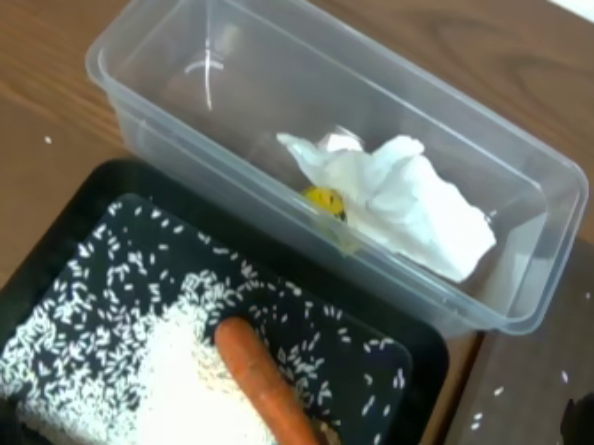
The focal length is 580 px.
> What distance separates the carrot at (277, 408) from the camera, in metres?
0.349 m or so.
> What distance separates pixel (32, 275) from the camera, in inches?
Looks like 14.3 in.
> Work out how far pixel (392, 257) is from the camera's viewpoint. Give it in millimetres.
The camera is 334 mm from pixel (392, 257).
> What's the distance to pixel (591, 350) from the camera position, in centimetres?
44.2 cm, roughly.
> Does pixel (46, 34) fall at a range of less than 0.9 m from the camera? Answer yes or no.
yes
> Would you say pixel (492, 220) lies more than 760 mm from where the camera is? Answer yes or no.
no
